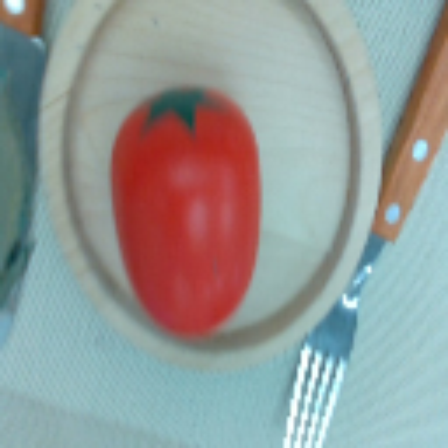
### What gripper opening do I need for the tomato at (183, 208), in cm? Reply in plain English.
A grasp on the tomato at (183, 208) requires a jaw opening of about 5.3 cm.

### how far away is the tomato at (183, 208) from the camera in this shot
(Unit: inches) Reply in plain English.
The camera is separated from the tomato at (183, 208) by 5.9 in.

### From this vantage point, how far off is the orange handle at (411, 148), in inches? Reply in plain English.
Looking through the camera, the orange handle at (411, 148) is about 7.4 in away.

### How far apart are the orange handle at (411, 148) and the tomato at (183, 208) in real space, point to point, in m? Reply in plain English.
Going straight from the orange handle at (411, 148) to the tomato at (183, 208) covers 0.105 m.

